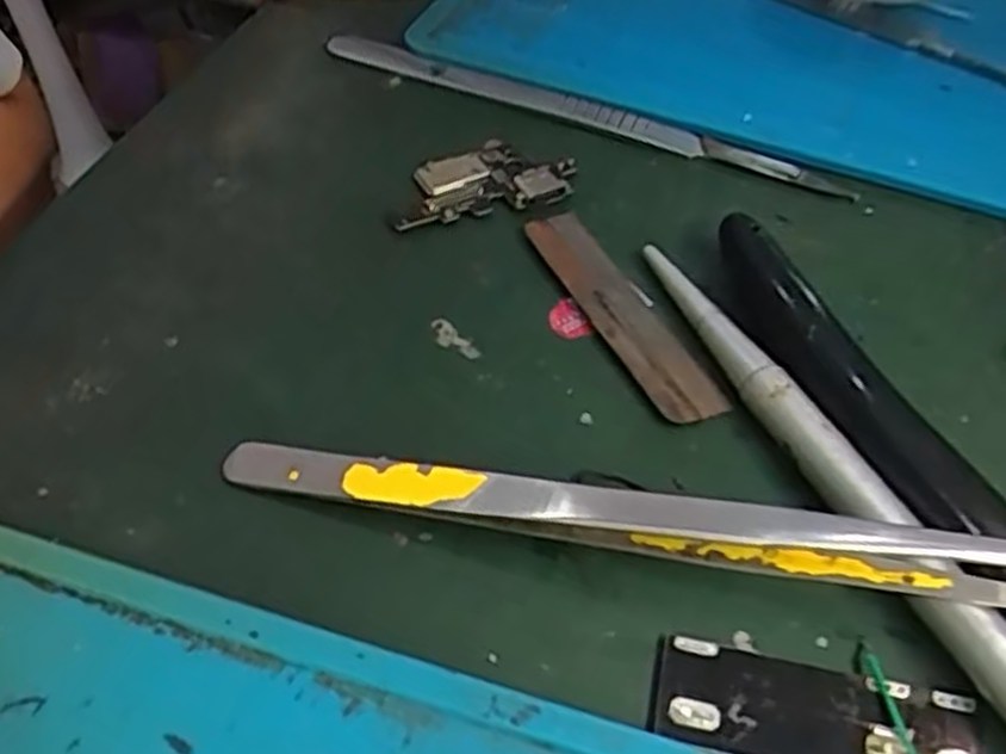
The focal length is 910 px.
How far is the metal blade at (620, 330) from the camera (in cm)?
17.5
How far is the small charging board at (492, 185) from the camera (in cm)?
19.9
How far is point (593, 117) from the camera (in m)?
0.212
